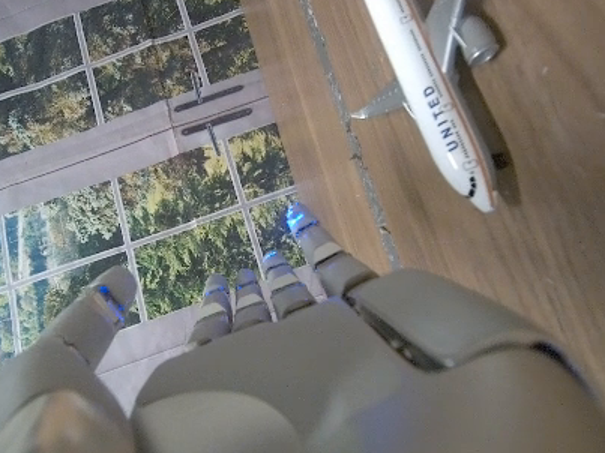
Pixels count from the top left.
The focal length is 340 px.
Prompt: Give me the range from the camera to the spot at pixel (291, 180). [millimeters] Return JSON.
Response: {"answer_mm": 574}

Prompt: what depth is the spot at pixel (134, 173) at
[millimeters] Return JSON.
Response: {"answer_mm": 536}

Prompt: Quick one: depth of the spot at pixel (54, 161)? [millimeters] Return JSON.
Response: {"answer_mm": 522}

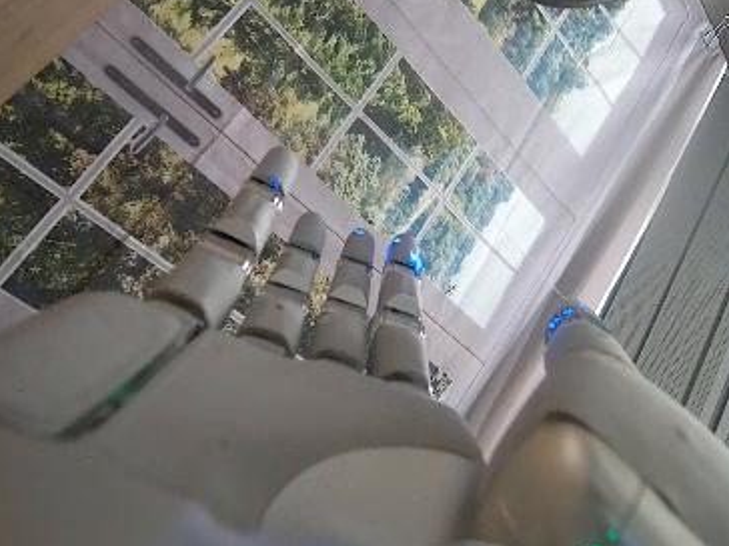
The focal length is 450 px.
Prompt: Give me the range from the camera to the spot at pixel (47, 95). [millimeters] Return JSON.
Response: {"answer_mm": 548}

Prompt: what depth is the spot at pixel (117, 261) at
[millimeters] Return JSON.
Response: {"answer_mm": 588}

Prompt: Quick one: depth of the spot at pixel (87, 17)? [millimeters] Return JSON.
Response: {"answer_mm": 531}

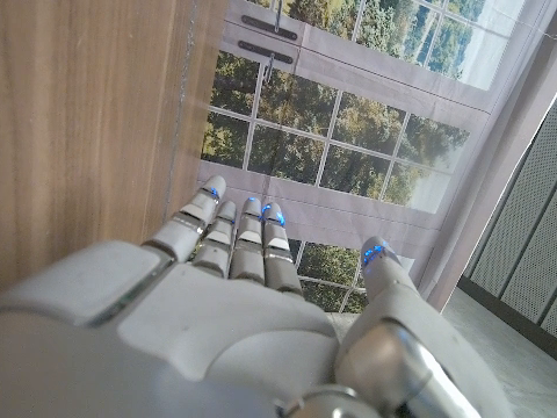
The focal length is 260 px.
Prompt: Give me the range from the camera to the spot at pixel (245, 163). [millimeters] Return JSON.
Response: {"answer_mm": 681}

Prompt: what depth is the spot at pixel (554, 129) at
[millimeters] Return JSON.
Response: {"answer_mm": 1194}

Prompt: Quick one: depth of the spot at pixel (463, 209)? [millimeters] Return JSON.
Response: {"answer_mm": 774}

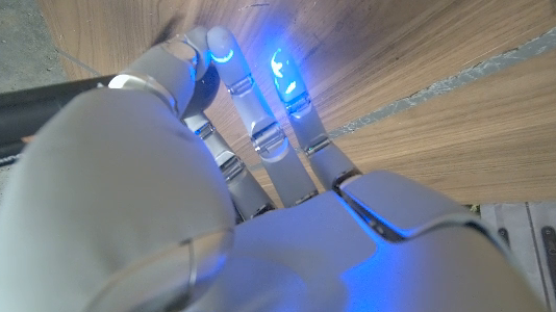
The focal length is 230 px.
Prompt: Give me the range from the camera to the spot at pixel (371, 140). [millimeters] Return JSON.
Response: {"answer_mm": 372}

Prompt: what depth is the spot at pixel (15, 32) at
[millimeters] Return JSON.
Response: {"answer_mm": 582}

Prompt: Quick one: depth of the spot at pixel (482, 4)? [millimeters] Return JSON.
Response: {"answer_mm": 191}

